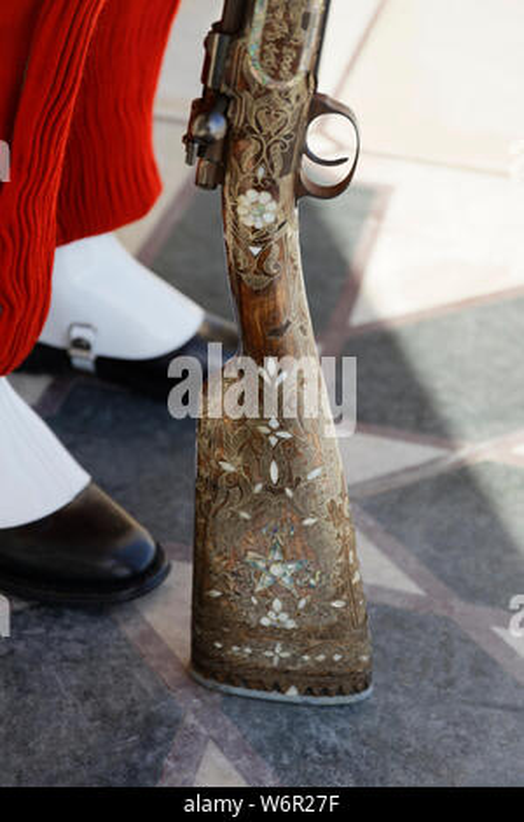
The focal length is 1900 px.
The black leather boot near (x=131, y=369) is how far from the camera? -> That's 155.2 cm.
